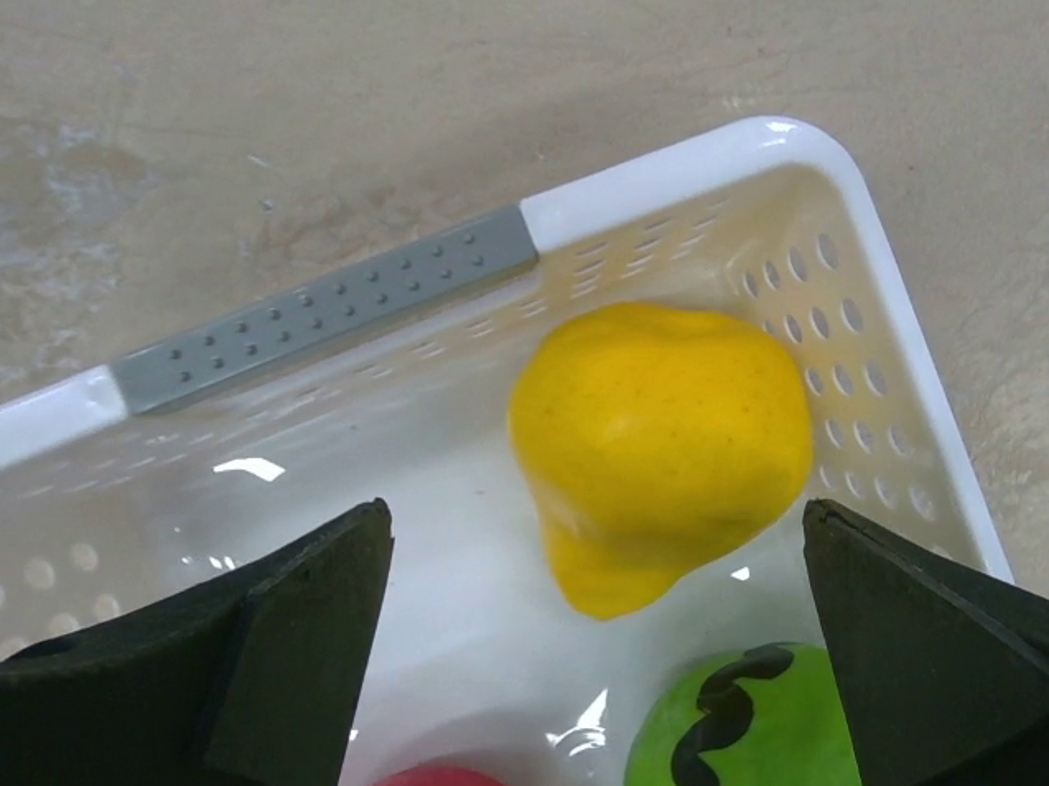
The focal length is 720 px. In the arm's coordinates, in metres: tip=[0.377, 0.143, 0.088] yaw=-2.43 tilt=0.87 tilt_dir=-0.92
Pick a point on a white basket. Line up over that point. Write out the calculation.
White basket: at (76, 503)
Going straight down, the gripper lands at: (592, 524)
Error right in the picture ≈ -0.131 m
Error up in the picture ≈ 0.002 m
Picture right, in the arm's axes = (cos(yaw), sin(yaw)) = (cos(-2.43), sin(-2.43)) = (-0.757, -0.653)
Picture up, in the arm's axes = (-sin(yaw), cos(yaw)) = (0.653, -0.757)
Move = error right × picture right + error up × picture up = -0.131 × (-0.757, -0.653) + 0.002 × (0.653, -0.757) = (0.100, 0.084) m
Goal = tip + move = (0.377, 0.143) + (0.100, 0.084) = (0.477, 0.227) m
Length of the move = √(0.100² + 0.084²) = 0.131 m
Lined up already (within 0.02 m)? 0.131 ≥ 0.02, so no
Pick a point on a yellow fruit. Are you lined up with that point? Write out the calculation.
Yellow fruit: at (657, 399)
Going straight down, the gripper lands at: (592, 524)
Error right in the picture ≈ 0.014 m
Error up in the picture ≈ 0.028 m
Picture right, in the arm's axes = (cos(yaw), sin(yaw)) = (cos(-2.43), sin(-2.43)) = (-0.757, -0.653)
Picture up, in the arm's axes = (-sin(yaw), cos(yaw)) = (0.653, -0.757)
Move = error right × picture right + error up × picture up = 0.014 × (-0.757, -0.653) + 0.028 × (0.653, -0.757) = (0.008, -0.030) m
Goal = tip + move = (0.377, 0.143) + (0.008, -0.030) = (0.385, 0.113) m
Length of the move = √(0.008² + (-0.030)²) = 0.031 m
Lined up (within 0.02 m)? 0.031 ≥ 0.02, so no
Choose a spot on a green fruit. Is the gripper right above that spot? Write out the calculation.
Green fruit: at (745, 732)
Going straight down, the gripper lands at: (592, 524)
Error right in the picture ≈ 0.034 m
Error up in the picture ≈ -0.046 m
Picture right, in the arm's axes = (cos(yaw), sin(yaw)) = (cos(-2.43), sin(-2.43)) = (-0.757, -0.653)
Picture up, in the arm's axes = (-sin(yaw), cos(yaw)) = (0.653, -0.757)
Move = error right × picture right + error up × picture up = 0.034 × (-0.757, -0.653) + (-0.046) × (0.653, -0.757) = (-0.056, 0.013) m
Goal = tip + move = (0.377, 0.143) + (-0.056, 0.013) = (0.321, 0.156) m
Length of the move = √((-0.056)² + 0.013²) = 0.057 m
Lined up (within 0.02 m)? 0.057 ≥ 0.02, so no
